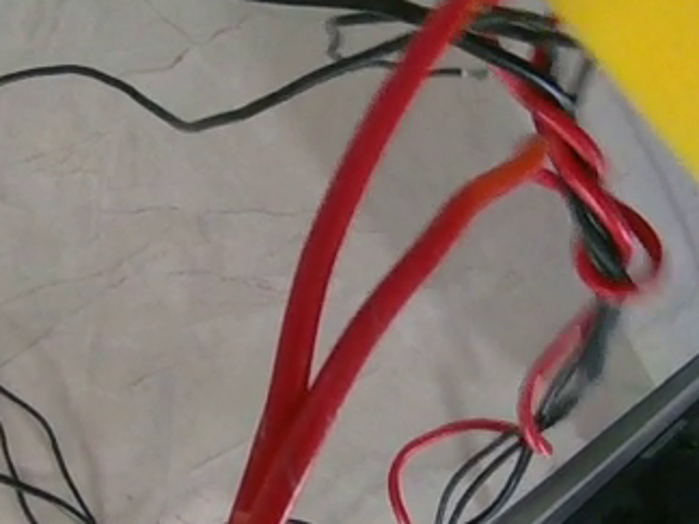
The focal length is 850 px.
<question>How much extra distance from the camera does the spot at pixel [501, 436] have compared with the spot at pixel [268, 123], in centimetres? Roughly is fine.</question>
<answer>7 centimetres</answer>
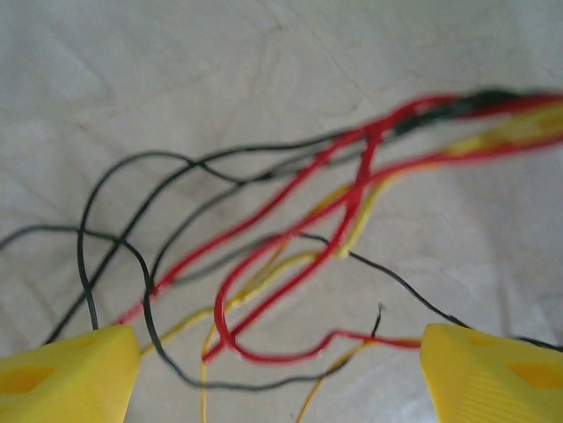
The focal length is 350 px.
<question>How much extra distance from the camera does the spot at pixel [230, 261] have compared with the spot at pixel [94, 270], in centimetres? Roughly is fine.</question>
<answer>2 centimetres</answer>
